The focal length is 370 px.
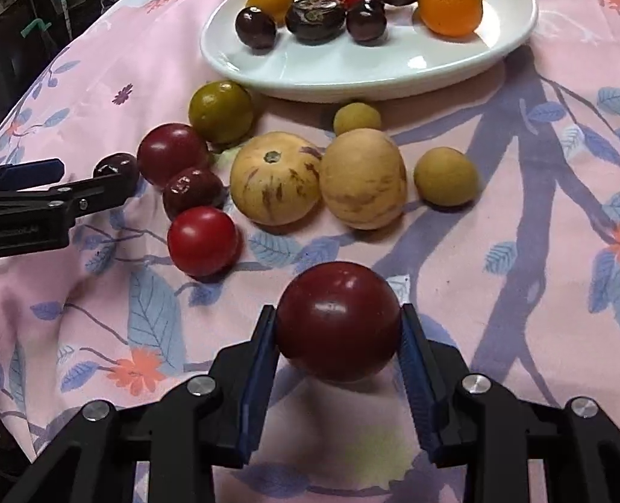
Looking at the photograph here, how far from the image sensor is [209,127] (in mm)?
199

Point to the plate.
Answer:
(466, 52)

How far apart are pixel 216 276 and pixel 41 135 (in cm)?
31.9

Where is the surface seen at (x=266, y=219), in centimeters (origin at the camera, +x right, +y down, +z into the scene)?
(-1.9, -1.4, 16.2)

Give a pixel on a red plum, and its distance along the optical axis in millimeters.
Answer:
(337, 320), 103 millimeters

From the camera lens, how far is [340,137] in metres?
0.147

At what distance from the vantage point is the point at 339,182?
13.9cm

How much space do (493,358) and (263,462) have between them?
9.4 cm

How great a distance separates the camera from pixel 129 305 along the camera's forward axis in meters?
0.177

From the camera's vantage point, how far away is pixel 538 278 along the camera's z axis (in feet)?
0.431

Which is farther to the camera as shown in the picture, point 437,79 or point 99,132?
point 99,132

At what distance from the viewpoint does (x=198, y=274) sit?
163mm

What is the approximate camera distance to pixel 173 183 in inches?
6.89

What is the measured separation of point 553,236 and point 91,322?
9.14 inches

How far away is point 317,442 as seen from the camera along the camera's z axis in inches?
4.83

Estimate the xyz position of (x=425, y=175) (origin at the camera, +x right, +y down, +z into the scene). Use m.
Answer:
(0.050, -0.033, 0.152)

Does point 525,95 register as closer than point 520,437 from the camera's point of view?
No

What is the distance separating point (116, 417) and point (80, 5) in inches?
75.36

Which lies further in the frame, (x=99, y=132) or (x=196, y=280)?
(x=99, y=132)
